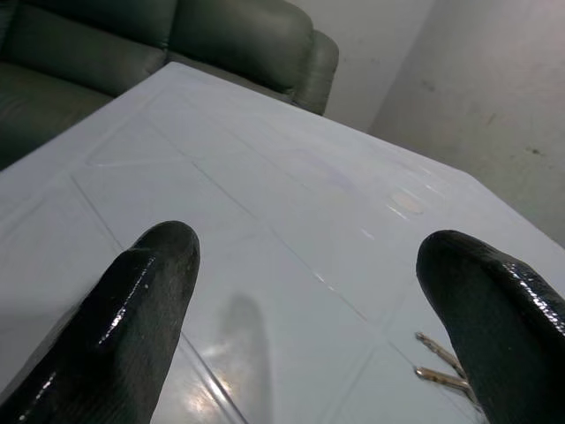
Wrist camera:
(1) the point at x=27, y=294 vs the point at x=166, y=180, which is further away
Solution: The point at x=166, y=180.
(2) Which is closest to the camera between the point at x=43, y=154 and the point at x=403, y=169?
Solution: The closer one is the point at x=43, y=154.
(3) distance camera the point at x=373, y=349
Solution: Around 0.214 meters.
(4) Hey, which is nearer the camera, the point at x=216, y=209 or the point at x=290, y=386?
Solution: The point at x=290, y=386 is the nearer one.
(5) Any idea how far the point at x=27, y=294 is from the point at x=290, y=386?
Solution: Estimated: 0.125 meters.
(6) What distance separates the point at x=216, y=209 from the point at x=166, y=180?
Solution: 0.048 meters
